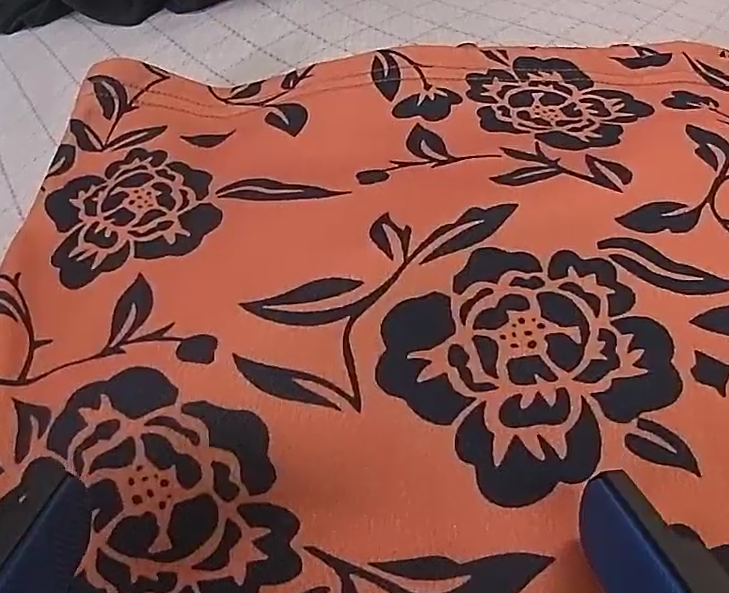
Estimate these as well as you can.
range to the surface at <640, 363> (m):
0.137
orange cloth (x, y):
<494, 317>
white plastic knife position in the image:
No white plastic knife visible.
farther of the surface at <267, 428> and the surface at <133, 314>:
surface at <133, 314>
